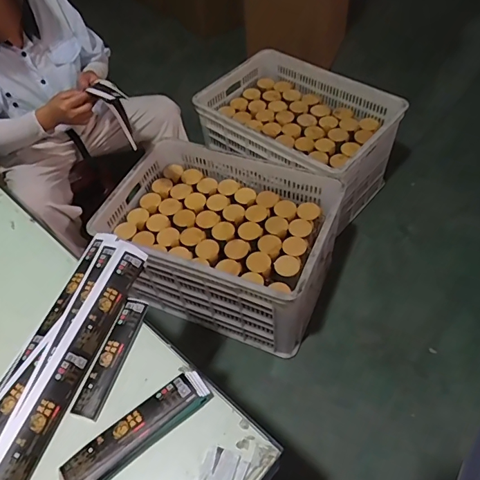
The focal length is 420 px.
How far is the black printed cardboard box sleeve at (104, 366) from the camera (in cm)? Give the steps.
Edge pixels: (141, 301), (82, 417)
Actual span ≈ 19.3 cm
Span in pixels = √((141 - 82)² + (417 - 301)²) = 130 px
Distance from the camera = focal length · actual span / span in pixels = 420 · 19.3 / 130 = 62.4 cm
